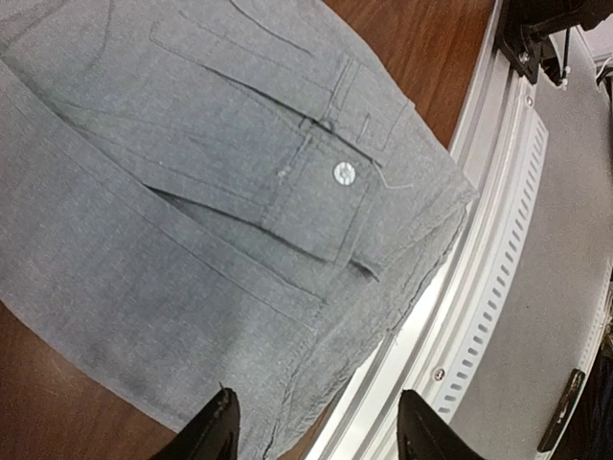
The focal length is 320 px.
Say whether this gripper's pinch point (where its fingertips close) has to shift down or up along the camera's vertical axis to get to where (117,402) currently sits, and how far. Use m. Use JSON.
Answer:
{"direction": "down", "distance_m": 0.033}

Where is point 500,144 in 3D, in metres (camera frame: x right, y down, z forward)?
(0.162, -0.083, 0.241)

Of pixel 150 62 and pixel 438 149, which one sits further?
pixel 438 149

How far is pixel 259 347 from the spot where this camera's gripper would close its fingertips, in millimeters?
76

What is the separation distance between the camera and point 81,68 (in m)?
0.12

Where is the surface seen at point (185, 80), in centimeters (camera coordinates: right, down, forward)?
(-6.4, -7.9, 13.7)

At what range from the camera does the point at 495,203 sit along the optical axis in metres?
0.24

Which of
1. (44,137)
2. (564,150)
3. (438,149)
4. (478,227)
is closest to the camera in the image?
(44,137)

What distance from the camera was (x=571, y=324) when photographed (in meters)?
0.34

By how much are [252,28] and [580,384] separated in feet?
2.09

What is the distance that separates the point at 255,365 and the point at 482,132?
24.0cm

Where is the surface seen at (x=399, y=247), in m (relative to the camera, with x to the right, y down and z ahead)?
(0.053, 0.005, 0.194)

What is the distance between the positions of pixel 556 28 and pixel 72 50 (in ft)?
1.38

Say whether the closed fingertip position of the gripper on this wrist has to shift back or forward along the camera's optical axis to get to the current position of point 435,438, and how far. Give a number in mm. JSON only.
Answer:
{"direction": "back", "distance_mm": 30}

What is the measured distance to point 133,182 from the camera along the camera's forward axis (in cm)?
13.1

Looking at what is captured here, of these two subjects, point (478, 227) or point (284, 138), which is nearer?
point (284, 138)

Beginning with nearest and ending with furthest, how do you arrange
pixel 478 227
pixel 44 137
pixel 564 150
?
pixel 44 137 < pixel 478 227 < pixel 564 150

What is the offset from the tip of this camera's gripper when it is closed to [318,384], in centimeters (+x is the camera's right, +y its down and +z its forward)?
(0.1, 3.4, 8.7)

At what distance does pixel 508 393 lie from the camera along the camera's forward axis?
27.4 centimetres

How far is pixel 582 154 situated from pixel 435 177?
1.084ft

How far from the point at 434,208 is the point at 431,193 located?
0.034ft

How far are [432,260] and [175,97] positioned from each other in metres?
0.19

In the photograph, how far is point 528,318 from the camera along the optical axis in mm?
275

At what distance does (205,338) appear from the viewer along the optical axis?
15.1cm

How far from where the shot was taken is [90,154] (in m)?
0.12

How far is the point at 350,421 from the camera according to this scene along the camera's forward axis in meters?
0.20

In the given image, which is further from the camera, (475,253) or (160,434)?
(475,253)
